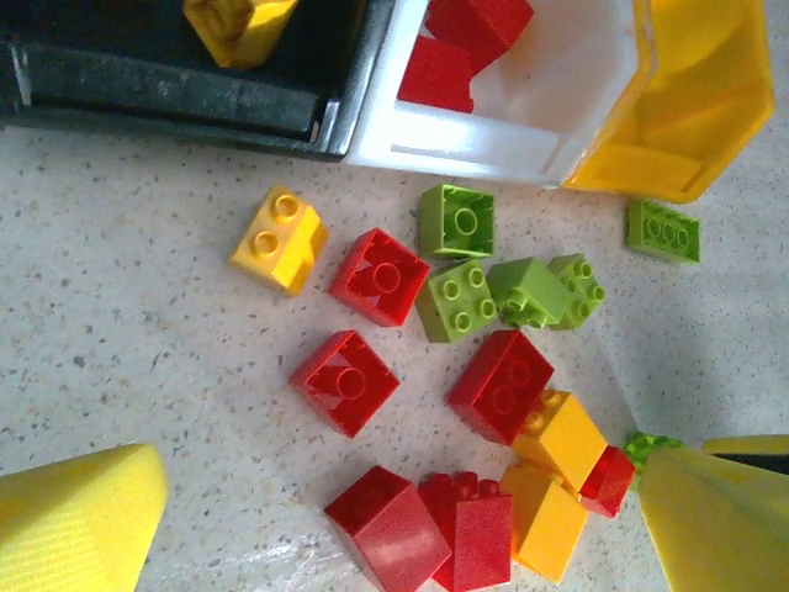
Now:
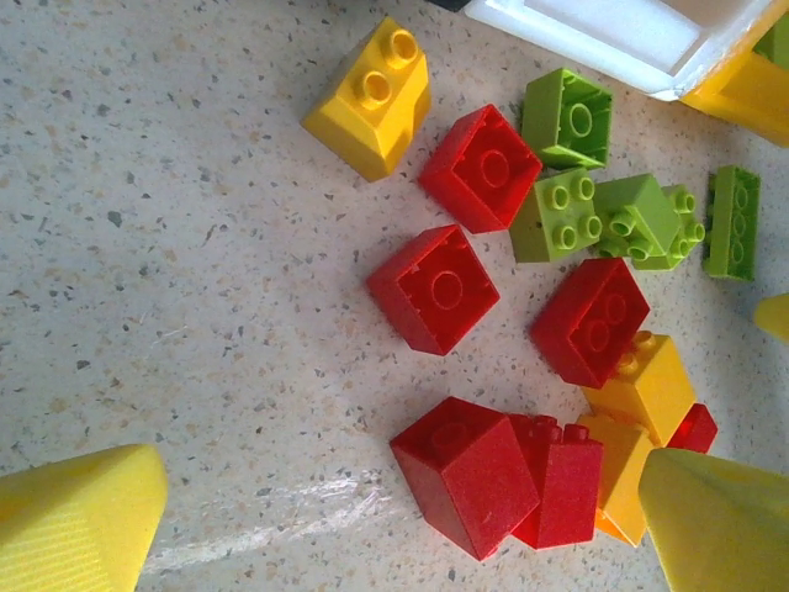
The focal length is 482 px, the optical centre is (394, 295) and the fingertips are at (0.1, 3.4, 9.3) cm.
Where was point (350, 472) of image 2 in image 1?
[289, 539]
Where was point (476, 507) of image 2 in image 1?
[389, 564]
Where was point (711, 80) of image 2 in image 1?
[582, 171]
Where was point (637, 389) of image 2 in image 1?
[543, 443]
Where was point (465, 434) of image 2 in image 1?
[379, 501]
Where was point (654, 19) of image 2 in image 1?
[512, 138]
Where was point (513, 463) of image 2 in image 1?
[421, 522]
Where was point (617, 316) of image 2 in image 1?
[521, 380]
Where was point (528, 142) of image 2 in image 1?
[424, 244]
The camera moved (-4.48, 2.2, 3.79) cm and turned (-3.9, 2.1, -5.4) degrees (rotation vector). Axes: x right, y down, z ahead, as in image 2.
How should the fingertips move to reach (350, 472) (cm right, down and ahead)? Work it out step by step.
Match in image 1: (289, 539)
Lens distortion: small
With the camera's turn undone = (289, 539) rotated by (3.9, -2.1, 5.4) degrees = (253, 490)
Disparity in x = 253 - 350 = -97 px
Pixels from centre = 253 - 394 = -141 px
Depth = (focal length × move right - pixels from centre × move ahead) / disparity = (482 × (-4.48) - (-141) × 3.79) / (-97) = (-2159.36 - (-534.39)) / (-97) = -1624.97 / (-97) = 16.8 cm
Right of the camera = (x - centre x) × depth / focal length = (350 - 394) × 16.8 / 482 = -1.5 cm
Down from the camera = (y - centre y) × depth / focal length = (472 - 295) × 16.8 / 482 = 6.2 cm
From the fingertips = (right, down, depth) - fingertips = (-1.5, 6.2, 16.8) - (0.1, 3.4, 9.3) = (-1.6, 2.8, 7.5) cm
Would the fingertips close on that exact spot? no
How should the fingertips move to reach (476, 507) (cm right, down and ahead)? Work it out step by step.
Match in image 1: (389, 564)
Lens distortion: small
With the camera's turn undone = (389, 564) rotated by (3.9, -2.1, 5.4) degrees = (349, 521)
Disparity in x = 349 - 476 = -127 px
Pixels from centre = 349 - 394 = -45 px
Depth = (focal length × move right - pixels from centre × move ahead) / disparity = (482 × (-4.48) - (-45) × 3.79) / (-127) = (-2159.36 - (-170.55)) / (-127) = -1988.81 / (-127) = 15.7 cm
Right of the camera = (x - centre x) × depth / focal length = (476 - 394) × 15.7 / 482 = 2.7 cm
Down from the camera = (y - centre y) × depth / focal length = (507 - 295) × 15.7 / 482 = 6.9 cm
From the fingertips = (right, down, depth) - fingertips = (2.7, 6.9, 15.7) - (0.1, 3.4, 9.3) = (2.6, 3.5, 6.4) cm
Would the fingertips close on that exact spot? no
